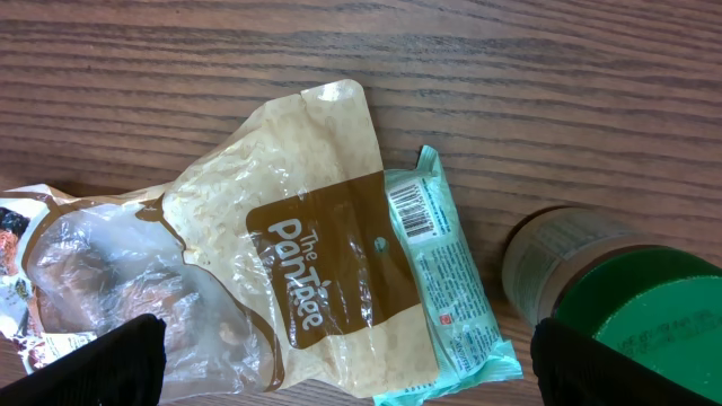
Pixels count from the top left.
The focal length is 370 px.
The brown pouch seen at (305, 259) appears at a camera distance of 0.159 metres.
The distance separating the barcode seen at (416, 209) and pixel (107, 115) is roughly 0.165 metres.
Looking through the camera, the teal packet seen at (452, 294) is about 0.179 metres away.
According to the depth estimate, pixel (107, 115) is 0.187 metres from the camera.
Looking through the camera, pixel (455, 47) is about 0.174 metres away.
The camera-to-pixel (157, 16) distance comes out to 0.175 metres.
